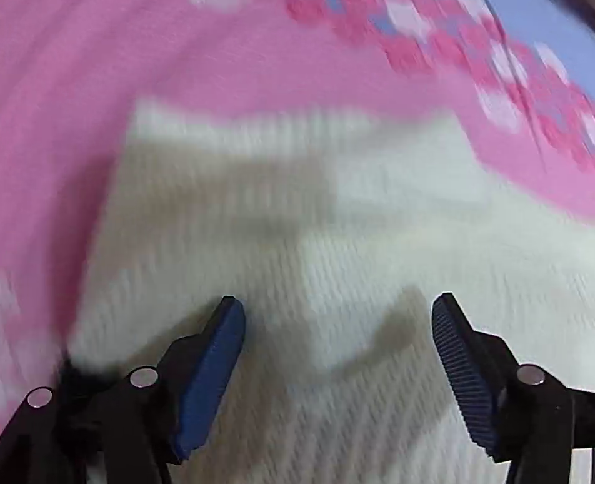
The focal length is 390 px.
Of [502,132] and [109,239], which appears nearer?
[109,239]

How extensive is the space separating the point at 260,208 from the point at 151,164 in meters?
0.046

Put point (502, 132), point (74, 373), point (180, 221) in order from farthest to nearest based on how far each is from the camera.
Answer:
point (502, 132) > point (180, 221) > point (74, 373)

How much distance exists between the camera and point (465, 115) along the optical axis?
0.686ft

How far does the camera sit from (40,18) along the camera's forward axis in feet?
0.511

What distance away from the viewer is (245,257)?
13.3 cm

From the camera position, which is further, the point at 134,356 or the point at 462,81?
the point at 462,81

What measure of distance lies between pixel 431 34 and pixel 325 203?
0.172m

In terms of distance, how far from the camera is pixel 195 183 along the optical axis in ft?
0.459

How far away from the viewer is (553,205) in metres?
0.206

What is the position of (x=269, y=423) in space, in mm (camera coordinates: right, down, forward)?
(-10, 59, 114)

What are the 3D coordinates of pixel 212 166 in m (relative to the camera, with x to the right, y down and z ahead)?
(-0.033, -0.029, 0.145)

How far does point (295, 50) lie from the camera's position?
191 mm

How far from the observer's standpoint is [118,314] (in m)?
0.114

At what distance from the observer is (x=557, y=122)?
24.0 centimetres

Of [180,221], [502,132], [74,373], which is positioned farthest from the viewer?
[502,132]

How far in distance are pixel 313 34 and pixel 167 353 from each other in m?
0.187

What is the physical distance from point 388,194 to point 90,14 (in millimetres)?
188

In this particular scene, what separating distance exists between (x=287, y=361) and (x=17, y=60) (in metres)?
0.197

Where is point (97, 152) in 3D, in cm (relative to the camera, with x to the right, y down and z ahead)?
(-8.7, -3.6, 14.7)

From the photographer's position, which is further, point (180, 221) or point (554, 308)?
point (554, 308)

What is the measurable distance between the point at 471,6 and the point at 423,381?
0.298 metres

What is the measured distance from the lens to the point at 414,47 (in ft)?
0.715
